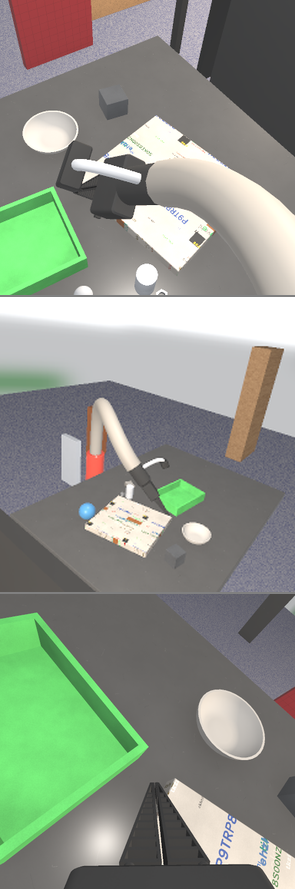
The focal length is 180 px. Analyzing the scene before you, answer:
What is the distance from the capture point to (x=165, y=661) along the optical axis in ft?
0.878

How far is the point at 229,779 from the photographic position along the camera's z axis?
22.1 cm

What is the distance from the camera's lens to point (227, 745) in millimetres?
236

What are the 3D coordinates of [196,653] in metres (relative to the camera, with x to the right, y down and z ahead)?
(0.083, -0.148, 0.300)

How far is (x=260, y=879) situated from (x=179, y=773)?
0.133 metres

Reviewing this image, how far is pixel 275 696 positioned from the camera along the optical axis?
1950 millimetres

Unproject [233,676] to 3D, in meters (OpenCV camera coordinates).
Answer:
(0.147, -0.112, 0.307)

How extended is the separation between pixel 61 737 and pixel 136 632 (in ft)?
0.661

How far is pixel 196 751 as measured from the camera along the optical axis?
0.222 metres

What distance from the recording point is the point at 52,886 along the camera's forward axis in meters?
0.133

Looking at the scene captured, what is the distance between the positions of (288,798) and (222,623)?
2622mm

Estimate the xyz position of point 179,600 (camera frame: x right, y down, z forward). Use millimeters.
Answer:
(377, -1675, 2101)

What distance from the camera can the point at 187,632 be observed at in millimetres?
316

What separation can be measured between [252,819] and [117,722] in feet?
0.628

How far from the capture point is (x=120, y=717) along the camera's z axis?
165 millimetres

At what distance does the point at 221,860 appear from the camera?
0.518 ft

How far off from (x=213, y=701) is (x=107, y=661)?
153 mm
